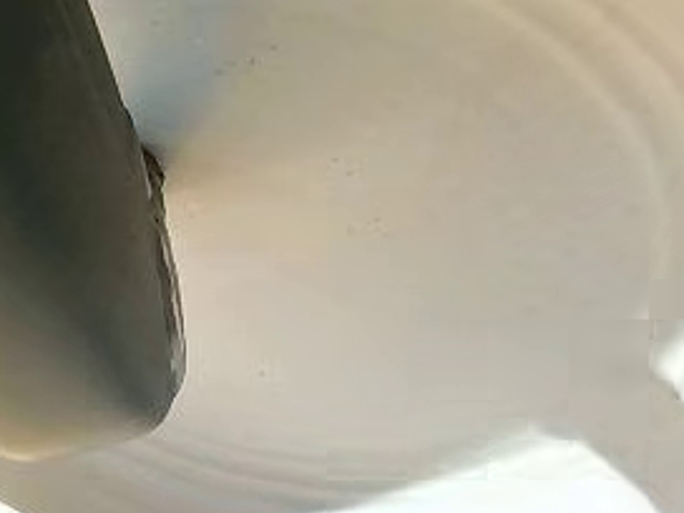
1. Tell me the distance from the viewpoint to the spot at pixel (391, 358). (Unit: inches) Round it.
It's roughly 6 inches from the lens.
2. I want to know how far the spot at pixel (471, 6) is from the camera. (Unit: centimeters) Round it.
Depth: 11 centimeters.
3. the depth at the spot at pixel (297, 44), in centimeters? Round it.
11 centimeters.
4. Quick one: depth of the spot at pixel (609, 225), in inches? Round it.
The depth is 5 inches.
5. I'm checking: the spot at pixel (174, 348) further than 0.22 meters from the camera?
no
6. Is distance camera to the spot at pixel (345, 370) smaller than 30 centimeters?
yes
